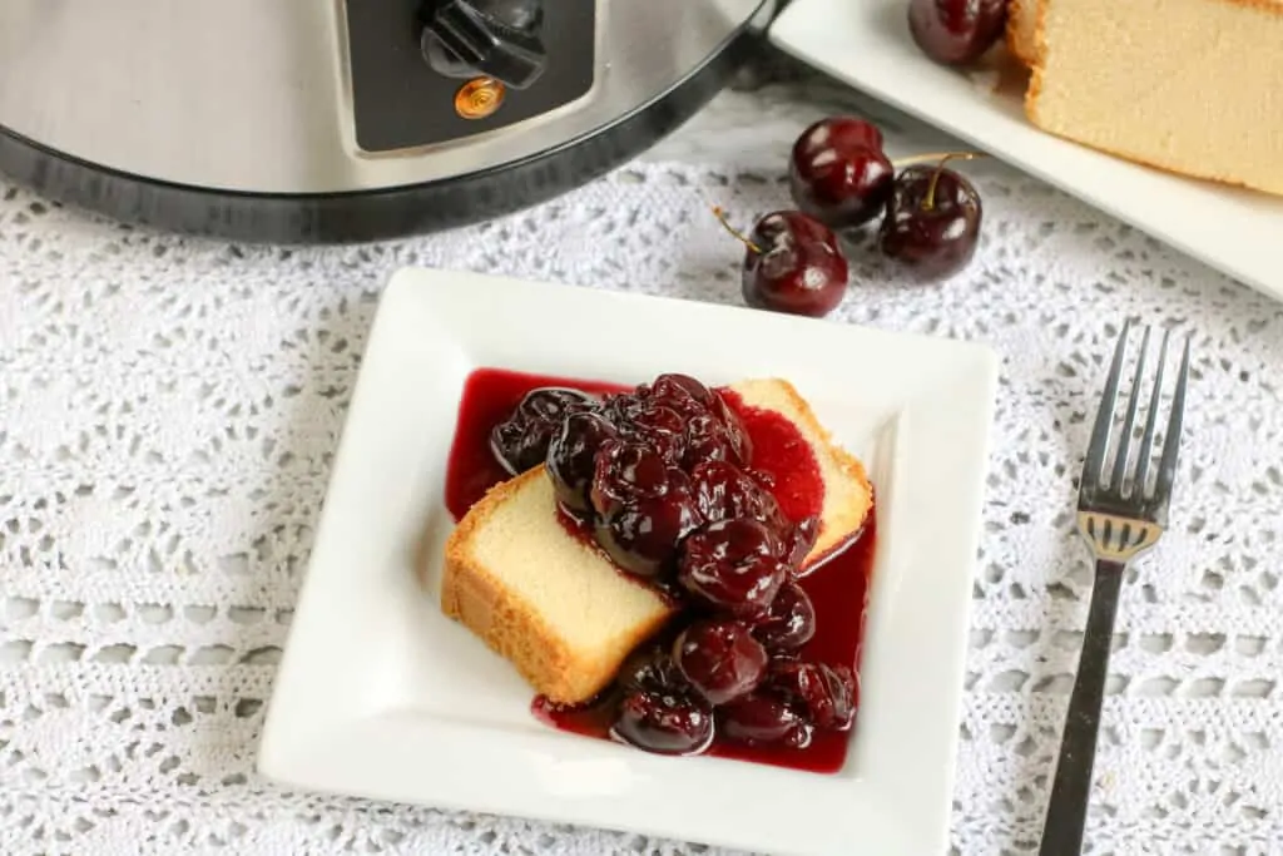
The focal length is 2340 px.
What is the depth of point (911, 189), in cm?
59.6
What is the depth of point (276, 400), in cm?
57.8
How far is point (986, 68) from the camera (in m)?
0.637
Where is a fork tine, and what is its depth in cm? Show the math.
Position in the image: (1105, 417)
Endpoints: (1088, 488), (1127, 321)
Size in the image = √((1127 - 1088)² + (488 - 321)²) = 171 px
Actual size ≈ 4.2 cm
Distance = focal length · actual size / size in the image = 2340 · 4.2 / 171 = 57.5 cm
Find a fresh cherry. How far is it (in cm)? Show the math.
Position in the image: (793, 266)
Endpoints: (753, 228), (836, 306)
Size in the image = √((836 - 753)² + (306 - 228)²) = 114 px
Actual size ≈ 2.8 cm
Distance = focal length · actual size / size in the image = 2340 · 2.8 / 114 = 57.5 cm
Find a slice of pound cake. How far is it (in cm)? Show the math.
Position in the image: (645, 525)
Endpoints: (452, 618), (831, 440)
Size in the image = √((831 - 452)² + (618 - 440)²) = 419 px
Actual size ≈ 9.3 cm
Distance = focal length · actual size / size in the image = 2340 · 9.3 / 419 = 51.9 cm
